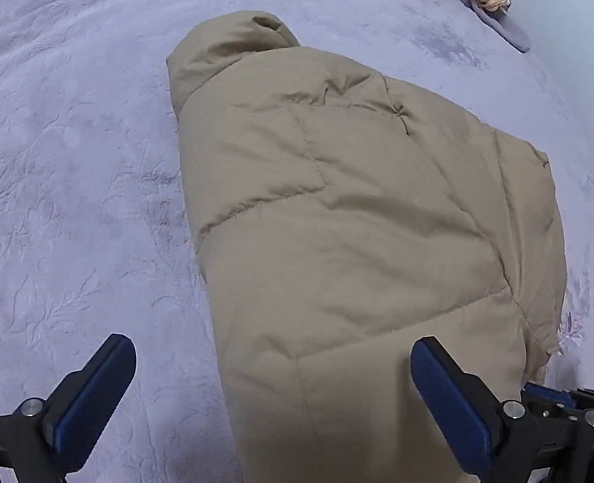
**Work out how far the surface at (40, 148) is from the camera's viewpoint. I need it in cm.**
Estimated at 22.4cm.

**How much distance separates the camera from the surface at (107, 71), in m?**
The depth is 0.272m.

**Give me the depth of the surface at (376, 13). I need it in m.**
The camera is 0.425m from the surface at (376, 13).

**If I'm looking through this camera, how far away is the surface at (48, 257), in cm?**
Estimated at 19.8cm.

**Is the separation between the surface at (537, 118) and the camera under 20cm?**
no

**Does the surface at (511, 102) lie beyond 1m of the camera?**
no

